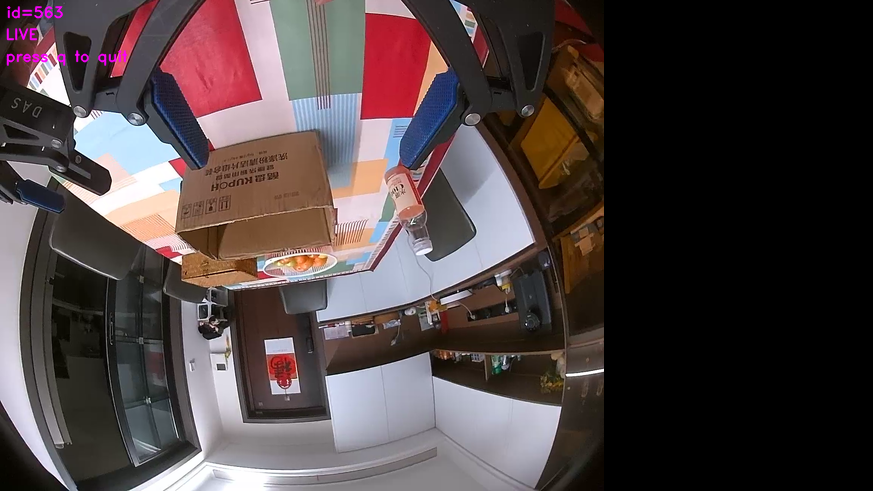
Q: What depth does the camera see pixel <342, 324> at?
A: Around 86.9 inches
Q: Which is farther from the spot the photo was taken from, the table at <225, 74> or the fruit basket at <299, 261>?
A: The fruit basket
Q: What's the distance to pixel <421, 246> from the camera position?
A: Around 16.4 inches
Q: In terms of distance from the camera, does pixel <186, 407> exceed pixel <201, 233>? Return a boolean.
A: True
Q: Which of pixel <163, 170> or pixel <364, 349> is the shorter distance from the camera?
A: Pixel <163, 170>
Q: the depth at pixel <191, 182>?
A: Around 13.2 inches
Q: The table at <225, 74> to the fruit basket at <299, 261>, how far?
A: Around 22.6 inches
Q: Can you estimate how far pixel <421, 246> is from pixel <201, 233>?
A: Around 16.4 inches
